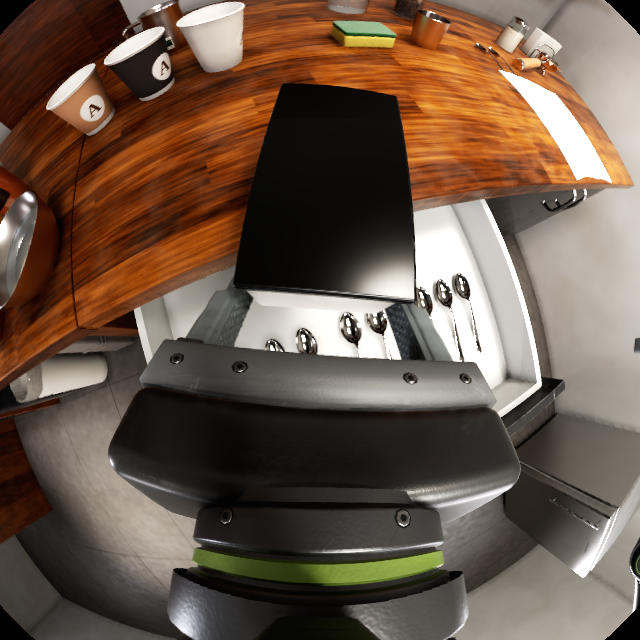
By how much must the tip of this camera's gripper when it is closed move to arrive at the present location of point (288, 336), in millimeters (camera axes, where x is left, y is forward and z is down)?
(45, 198, 43)

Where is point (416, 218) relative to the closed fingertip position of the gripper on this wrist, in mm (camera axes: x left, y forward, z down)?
(-159, 223, -148)

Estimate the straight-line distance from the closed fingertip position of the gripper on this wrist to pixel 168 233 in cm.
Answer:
17.0

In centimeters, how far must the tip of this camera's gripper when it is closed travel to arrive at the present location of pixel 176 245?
15.5

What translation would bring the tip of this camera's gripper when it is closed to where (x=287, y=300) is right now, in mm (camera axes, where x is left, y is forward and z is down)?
(19, -17, 9)

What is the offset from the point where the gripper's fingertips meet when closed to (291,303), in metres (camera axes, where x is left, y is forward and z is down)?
(0.018, -0.009, 0.010)

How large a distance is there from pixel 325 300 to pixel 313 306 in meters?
0.022

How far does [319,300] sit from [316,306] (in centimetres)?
2.0

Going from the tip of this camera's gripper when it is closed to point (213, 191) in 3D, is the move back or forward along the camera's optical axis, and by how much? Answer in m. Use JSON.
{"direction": "forward", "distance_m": 0.056}

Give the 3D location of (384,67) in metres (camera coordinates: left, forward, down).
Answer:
(-0.097, 0.248, -0.381)

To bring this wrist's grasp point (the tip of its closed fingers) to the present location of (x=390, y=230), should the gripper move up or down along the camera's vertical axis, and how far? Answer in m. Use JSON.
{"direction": "up", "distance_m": 0.025}

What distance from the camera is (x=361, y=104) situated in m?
0.132

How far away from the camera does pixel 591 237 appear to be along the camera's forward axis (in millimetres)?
693

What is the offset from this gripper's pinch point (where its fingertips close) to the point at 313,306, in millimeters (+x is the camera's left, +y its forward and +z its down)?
(5, -3, 12)

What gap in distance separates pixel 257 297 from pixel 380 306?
0.229ft

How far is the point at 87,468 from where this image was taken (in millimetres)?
970

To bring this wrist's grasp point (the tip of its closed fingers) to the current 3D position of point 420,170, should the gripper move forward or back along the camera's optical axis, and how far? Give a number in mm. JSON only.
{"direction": "forward", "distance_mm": 71}

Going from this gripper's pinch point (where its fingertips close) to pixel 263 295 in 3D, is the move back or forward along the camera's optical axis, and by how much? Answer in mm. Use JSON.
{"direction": "back", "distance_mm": 27}

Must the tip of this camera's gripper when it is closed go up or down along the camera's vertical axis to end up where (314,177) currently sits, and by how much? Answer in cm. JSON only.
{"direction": "up", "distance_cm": 5.5}

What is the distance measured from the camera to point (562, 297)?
39.23 inches
